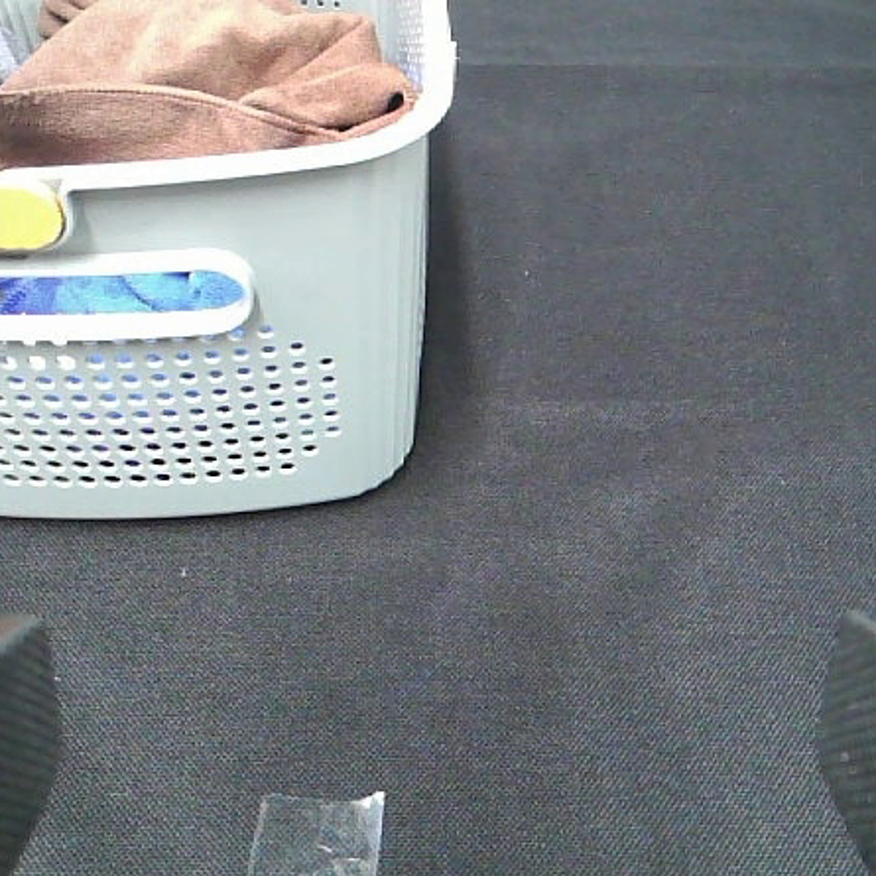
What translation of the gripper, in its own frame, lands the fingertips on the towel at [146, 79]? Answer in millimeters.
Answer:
left by 138mm, then up by 63mm, then forward by 405mm
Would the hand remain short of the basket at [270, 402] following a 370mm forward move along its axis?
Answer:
no
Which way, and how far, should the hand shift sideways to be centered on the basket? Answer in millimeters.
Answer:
left by 62mm
